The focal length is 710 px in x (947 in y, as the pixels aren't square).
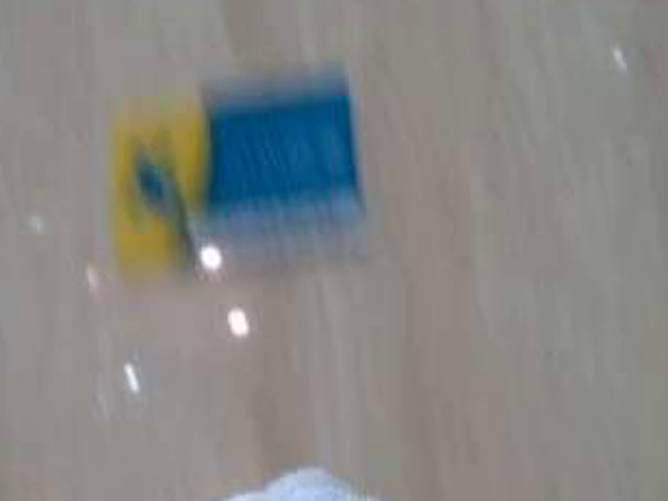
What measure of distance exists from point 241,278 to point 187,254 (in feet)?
0.09

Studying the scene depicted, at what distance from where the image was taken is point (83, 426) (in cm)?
31.7

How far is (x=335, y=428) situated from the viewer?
12.79 inches

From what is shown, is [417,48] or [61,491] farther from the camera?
[417,48]

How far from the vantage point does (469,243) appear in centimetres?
34.6

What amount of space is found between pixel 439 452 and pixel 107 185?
0.607 ft

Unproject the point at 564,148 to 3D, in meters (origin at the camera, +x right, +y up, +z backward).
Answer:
(0.107, 0.035, -0.358)

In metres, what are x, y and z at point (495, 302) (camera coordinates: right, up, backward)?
(0.073, -0.019, -0.341)

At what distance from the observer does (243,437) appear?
1.054 feet

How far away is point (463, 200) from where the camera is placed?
13.80 inches

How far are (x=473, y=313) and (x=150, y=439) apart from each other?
157mm

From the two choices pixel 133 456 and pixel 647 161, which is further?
pixel 647 161

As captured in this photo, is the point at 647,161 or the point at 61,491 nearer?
the point at 61,491

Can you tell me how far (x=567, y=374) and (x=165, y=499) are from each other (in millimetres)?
189

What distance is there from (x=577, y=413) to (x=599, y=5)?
150 mm

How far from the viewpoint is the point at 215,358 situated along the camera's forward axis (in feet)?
1.07

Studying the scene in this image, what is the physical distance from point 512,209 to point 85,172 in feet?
0.68

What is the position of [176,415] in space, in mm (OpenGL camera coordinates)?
(-74, -58, -321)

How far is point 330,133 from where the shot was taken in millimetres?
352

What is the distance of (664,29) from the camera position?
373mm

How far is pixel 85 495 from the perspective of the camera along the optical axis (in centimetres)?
31.1
